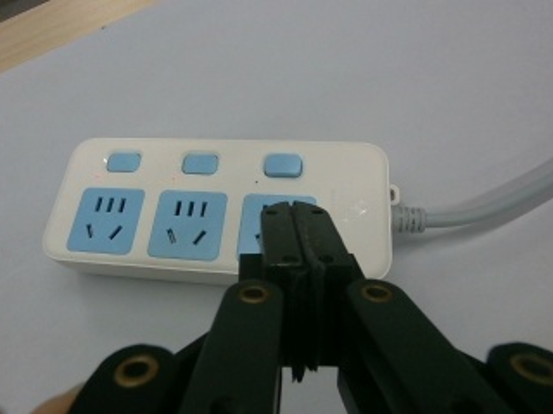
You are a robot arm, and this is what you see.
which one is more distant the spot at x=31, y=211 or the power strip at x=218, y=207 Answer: the spot at x=31, y=211
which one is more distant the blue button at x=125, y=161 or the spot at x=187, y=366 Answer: the blue button at x=125, y=161
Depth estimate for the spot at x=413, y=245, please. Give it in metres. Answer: approximately 0.194 m
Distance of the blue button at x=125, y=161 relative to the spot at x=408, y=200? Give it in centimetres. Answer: approximately 15.2 cm
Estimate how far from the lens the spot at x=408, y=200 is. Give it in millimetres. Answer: approximately 204 mm
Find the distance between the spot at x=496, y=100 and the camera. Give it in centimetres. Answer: approximately 22.6 cm
